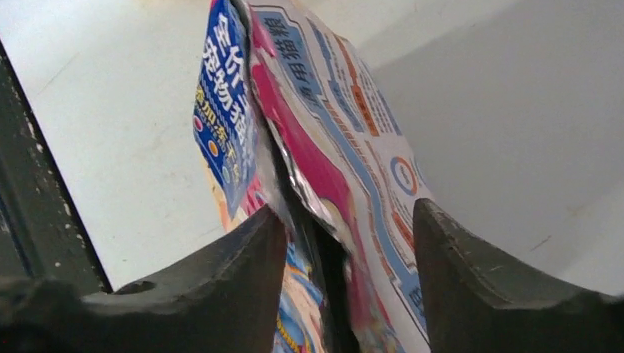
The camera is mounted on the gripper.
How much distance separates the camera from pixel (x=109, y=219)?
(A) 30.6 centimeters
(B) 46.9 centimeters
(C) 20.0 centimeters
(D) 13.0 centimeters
B
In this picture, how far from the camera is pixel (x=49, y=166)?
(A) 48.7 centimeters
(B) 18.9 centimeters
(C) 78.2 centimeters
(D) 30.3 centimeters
A
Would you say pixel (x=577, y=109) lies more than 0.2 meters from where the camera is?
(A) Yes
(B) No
A
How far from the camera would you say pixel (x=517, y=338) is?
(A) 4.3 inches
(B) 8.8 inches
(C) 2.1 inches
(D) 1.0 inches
C
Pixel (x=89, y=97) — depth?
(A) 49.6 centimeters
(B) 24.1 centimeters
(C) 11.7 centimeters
A
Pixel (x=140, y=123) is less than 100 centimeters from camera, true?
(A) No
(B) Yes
B
